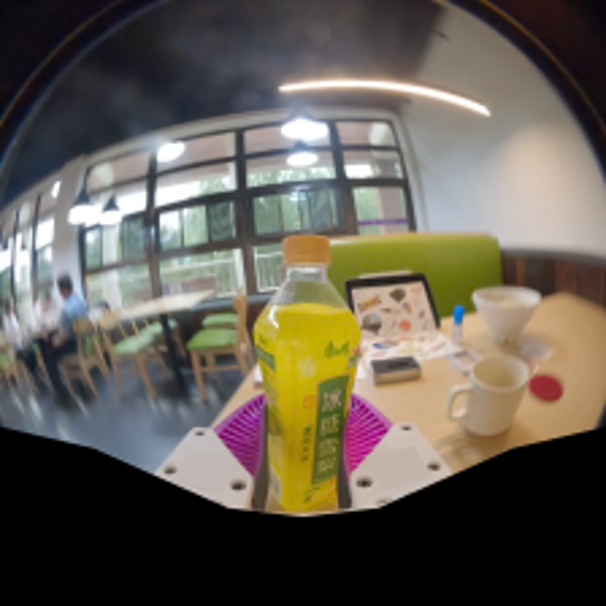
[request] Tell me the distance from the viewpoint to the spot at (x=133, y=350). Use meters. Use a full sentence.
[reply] The distance between the lens and the spot at (x=133, y=350) is 1.52m.
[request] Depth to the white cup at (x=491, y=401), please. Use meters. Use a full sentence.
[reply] The depth at the white cup at (x=491, y=401) is 0.16m.
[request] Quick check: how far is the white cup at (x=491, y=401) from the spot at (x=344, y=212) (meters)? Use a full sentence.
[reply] Between the white cup at (x=491, y=401) and the spot at (x=344, y=212), the distance is 3.08m.
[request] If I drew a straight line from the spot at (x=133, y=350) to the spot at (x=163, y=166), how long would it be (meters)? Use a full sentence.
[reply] The distance from the spot at (x=133, y=350) to the spot at (x=163, y=166) is 2.63m.
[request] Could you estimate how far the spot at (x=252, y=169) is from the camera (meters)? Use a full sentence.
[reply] The image puts the spot at (x=252, y=169) at a depth of 2.78m.
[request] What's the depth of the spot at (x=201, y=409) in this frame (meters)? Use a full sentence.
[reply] The spot at (x=201, y=409) sits 1.56m from the camera.
